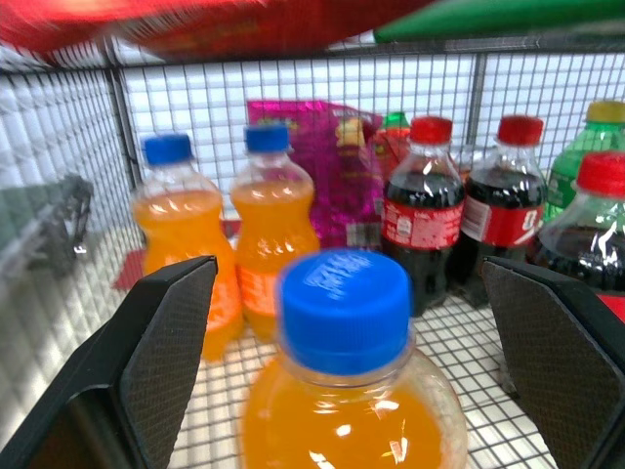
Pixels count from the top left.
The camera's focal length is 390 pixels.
> Give the depth of pixel x=68, y=40 relative to the camera. (Unit: m) Number only.
0.087
> Pixel x=150, y=381 or pixel x=295, y=115, which one's closer?
pixel x=150, y=381
> How far is pixel x=500, y=252 from me, looking through this camera in m? Number only.
0.309
> How far does the camera sit from pixel x=495, y=392 in m? Number only.
0.262
> Give an estimate of the distance between pixel x=500, y=252 and pixel x=68, y=40. (Unit: m) Number only.
0.309
